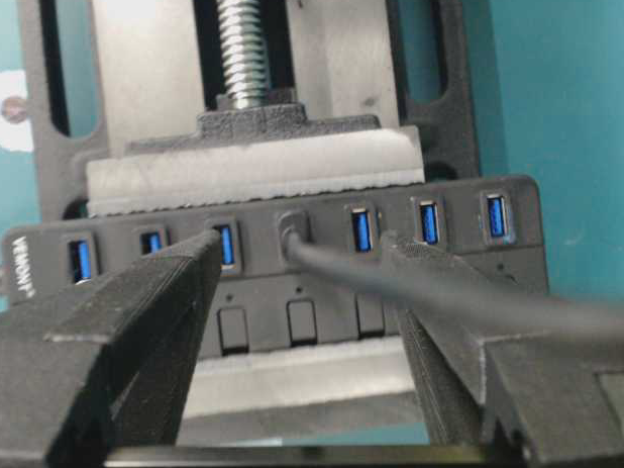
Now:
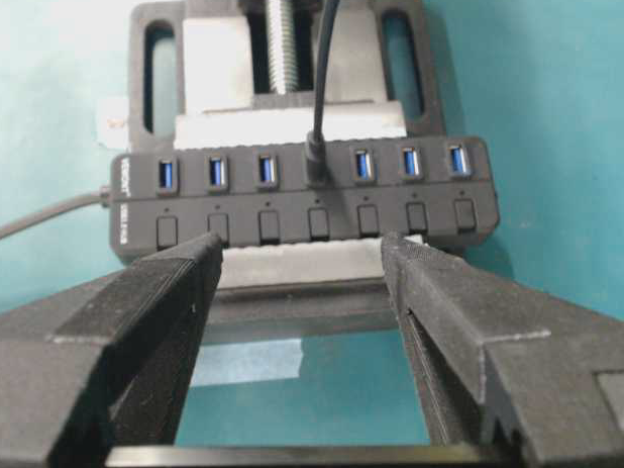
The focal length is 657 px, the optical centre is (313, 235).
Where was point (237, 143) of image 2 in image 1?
[181, 201]
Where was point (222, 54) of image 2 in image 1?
[153, 22]
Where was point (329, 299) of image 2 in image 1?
[318, 415]
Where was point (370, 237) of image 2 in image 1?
[373, 336]
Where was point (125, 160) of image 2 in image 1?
[20, 240]
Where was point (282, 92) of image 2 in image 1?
[243, 103]
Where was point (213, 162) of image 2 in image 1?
[147, 236]
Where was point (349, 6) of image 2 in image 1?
out of view
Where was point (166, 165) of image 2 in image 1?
[79, 245]
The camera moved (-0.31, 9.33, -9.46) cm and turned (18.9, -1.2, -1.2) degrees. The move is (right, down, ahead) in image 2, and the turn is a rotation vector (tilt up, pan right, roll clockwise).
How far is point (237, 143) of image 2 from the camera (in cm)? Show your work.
Same point in image 1: (181, 201)
Lens distortion: small
Corrected for the turn = (181, 201) rotated by (-18.9, 1.2, 1.2) degrees = (189, 420)
Parallax in y = 420 - 143 = 277 px
Pixels from centre = 420 - 235 = 185 px
Depth = (focal length * move down - pixels from centre * move ahead) / parallax = (657 * 9.33 - 185 * (-9.46)) / 277 = (6129.81 - (-1750.1)) / 277 = 7879.91 / 277 = 28.4 cm
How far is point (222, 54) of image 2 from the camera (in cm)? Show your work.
Same point in image 1: (153, 22)
Lens distortion: small
Corrected for the turn = (153, 22) rotated by (-18.9, 1.2, 1.2) degrees = (177, 243)
Parallax in y = 243 - 54 = 189 px
Pixels from centre = 243 - 235 = 8 px
Depth = (focal length * move down - pixels from centre * move ahead) / parallax = (657 * 9.33 - 8 * (-9.46)) / 189 = (6129.81 - (-75.68)) / 189 = 6205.49 / 189 = 32.8 cm
